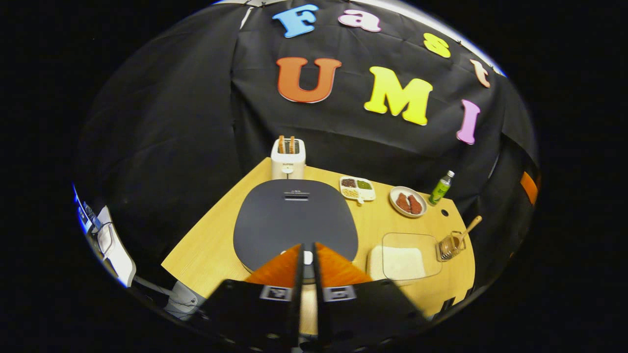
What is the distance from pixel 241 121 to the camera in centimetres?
76.4

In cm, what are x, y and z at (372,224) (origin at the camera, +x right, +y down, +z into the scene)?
(20.0, 17.6, 48.8)

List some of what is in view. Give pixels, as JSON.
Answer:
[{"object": "clear chopstick holder", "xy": [450, 244]}]

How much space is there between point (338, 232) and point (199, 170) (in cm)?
83.0

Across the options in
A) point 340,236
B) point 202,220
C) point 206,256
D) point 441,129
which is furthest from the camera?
point 441,129

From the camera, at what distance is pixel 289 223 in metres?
0.24

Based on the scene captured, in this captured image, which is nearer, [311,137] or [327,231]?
[327,231]

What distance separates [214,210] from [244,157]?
1.789ft

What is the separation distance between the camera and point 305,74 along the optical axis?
0.58 metres

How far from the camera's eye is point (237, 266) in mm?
300

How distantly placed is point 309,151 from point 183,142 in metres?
0.67

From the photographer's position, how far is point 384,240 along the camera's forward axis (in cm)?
42.9

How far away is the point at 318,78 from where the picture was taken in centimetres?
58.8

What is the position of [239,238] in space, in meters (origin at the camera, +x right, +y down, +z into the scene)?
(-0.112, 0.101, 0.202)

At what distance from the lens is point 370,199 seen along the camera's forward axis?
0.59 m

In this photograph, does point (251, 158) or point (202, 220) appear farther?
point (251, 158)

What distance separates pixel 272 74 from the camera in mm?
591

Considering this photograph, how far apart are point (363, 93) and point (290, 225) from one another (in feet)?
2.31
